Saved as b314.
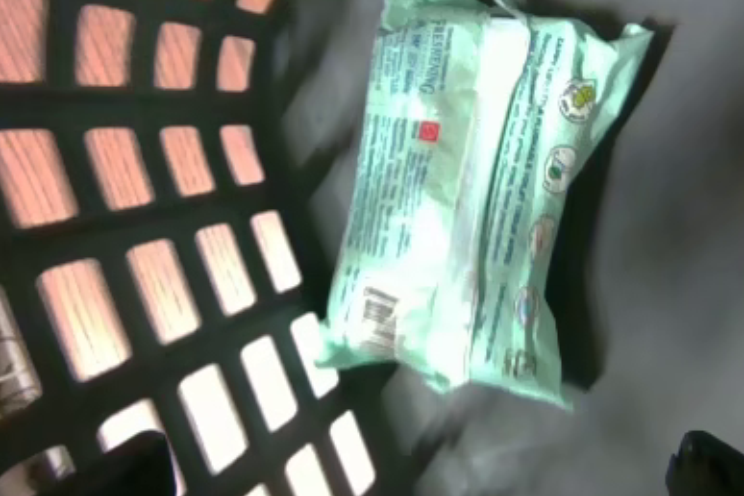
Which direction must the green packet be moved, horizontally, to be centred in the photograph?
left

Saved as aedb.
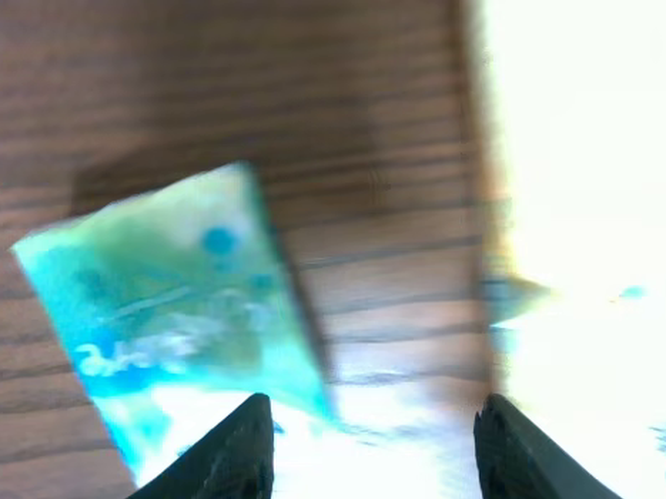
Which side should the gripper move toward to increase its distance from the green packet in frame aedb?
right

